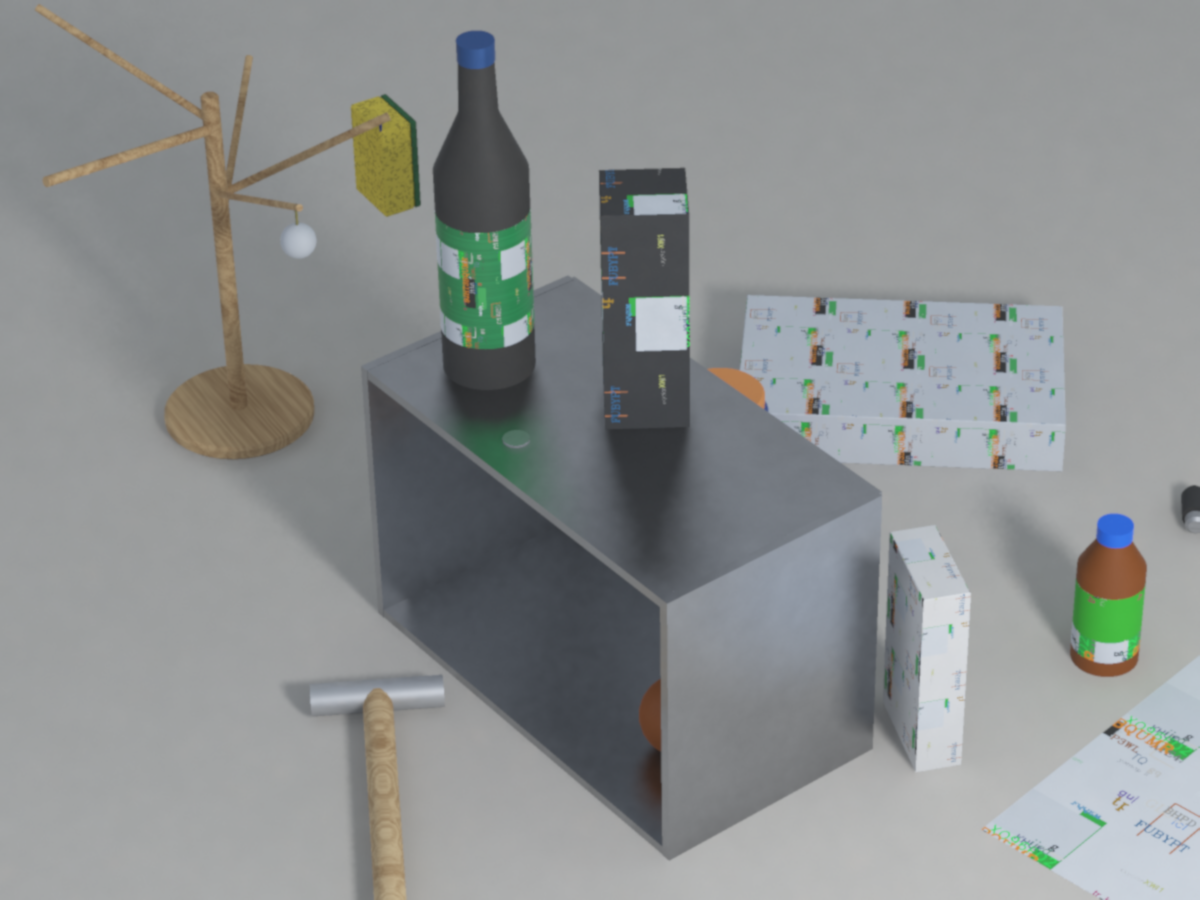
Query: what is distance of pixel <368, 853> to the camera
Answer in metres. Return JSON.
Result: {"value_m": 2.78}
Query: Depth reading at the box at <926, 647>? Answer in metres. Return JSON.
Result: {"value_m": 2.76}
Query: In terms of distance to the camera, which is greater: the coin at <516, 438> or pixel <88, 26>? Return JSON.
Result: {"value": "pixel <88, 26>"}
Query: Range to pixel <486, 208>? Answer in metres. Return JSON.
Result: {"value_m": 2.74}
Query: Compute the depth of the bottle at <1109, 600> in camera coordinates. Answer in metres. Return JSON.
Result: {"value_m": 2.89}
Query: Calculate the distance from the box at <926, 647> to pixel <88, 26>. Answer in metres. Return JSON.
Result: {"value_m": 1.50}
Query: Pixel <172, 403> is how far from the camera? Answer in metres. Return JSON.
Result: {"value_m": 3.25}
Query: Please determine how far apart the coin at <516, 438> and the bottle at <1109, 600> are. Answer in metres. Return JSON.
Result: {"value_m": 0.51}
